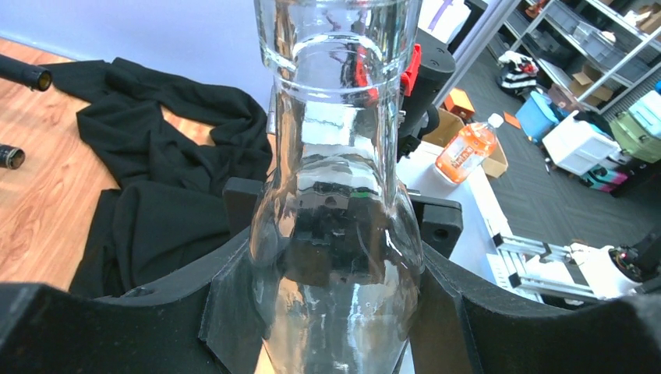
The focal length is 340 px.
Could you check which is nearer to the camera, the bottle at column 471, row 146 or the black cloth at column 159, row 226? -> the black cloth
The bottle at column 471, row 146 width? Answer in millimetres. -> roughly 92mm
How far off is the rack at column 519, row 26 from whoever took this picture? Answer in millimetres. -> roughly 3978mm
